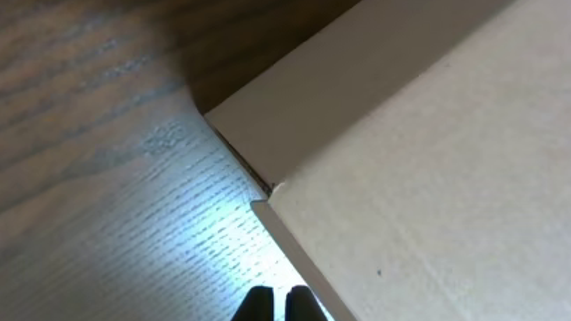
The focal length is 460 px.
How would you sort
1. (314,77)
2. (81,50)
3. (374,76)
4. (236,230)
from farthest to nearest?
(236,230) → (81,50) → (314,77) → (374,76)

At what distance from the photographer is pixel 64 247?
18.9cm

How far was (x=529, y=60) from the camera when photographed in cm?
11.8

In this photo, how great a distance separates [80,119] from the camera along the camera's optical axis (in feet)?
0.581

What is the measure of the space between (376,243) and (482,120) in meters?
0.042

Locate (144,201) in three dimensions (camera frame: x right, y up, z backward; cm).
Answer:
(-6.1, -1.8, -19.6)

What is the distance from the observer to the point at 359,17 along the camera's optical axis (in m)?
0.183

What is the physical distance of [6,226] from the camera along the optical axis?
178mm

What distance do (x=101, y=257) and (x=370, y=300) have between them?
0.127 metres

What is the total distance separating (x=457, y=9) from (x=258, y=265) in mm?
150

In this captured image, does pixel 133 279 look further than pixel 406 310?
Yes

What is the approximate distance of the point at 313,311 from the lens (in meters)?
0.080

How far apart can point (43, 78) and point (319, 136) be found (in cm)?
11.7

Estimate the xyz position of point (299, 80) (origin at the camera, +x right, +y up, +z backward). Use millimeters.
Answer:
(5, 28, -158)

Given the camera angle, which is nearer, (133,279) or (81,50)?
(81,50)

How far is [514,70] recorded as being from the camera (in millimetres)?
117

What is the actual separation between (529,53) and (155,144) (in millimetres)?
141

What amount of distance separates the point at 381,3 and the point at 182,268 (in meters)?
0.146

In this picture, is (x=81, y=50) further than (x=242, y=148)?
Yes

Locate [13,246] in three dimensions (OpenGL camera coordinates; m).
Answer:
(-0.111, -0.035, -0.181)

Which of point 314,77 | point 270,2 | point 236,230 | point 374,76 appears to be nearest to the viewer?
point 374,76

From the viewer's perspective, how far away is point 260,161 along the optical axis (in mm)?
118

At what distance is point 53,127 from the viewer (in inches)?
6.88
